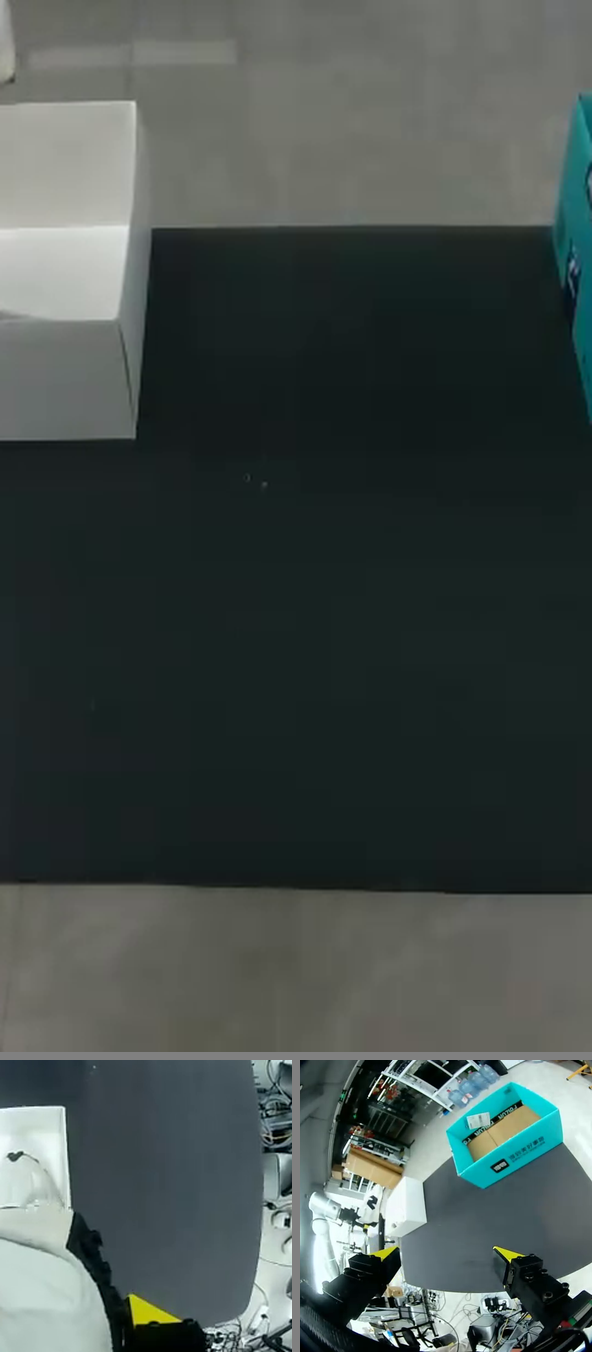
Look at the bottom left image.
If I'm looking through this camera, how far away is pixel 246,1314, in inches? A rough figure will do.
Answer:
61 inches
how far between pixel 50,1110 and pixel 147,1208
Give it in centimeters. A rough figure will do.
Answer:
24 centimeters
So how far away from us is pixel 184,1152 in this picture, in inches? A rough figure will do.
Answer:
18 inches
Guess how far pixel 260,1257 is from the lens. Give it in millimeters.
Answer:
1521 millimeters
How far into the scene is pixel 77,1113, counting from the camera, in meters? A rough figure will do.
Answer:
0.39 meters
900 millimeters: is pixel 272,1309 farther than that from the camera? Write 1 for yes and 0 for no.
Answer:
1
